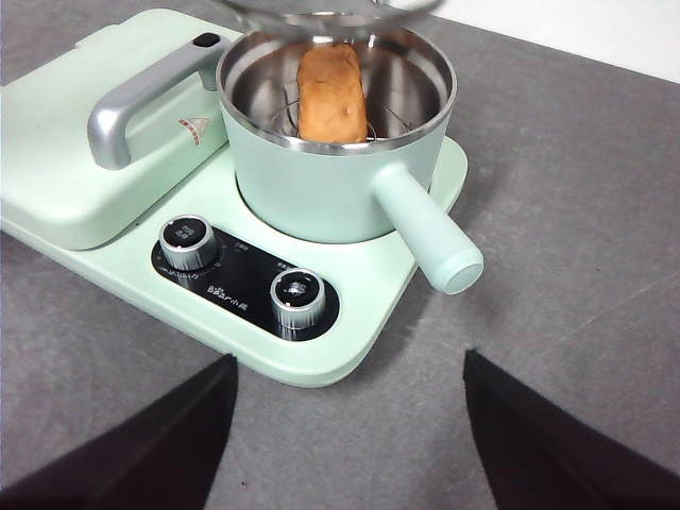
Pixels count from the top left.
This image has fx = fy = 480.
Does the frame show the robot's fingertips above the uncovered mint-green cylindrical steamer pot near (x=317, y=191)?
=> No
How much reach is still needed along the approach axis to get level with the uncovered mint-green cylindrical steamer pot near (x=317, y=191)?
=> 18.9 cm
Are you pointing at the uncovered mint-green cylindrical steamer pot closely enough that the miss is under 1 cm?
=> No
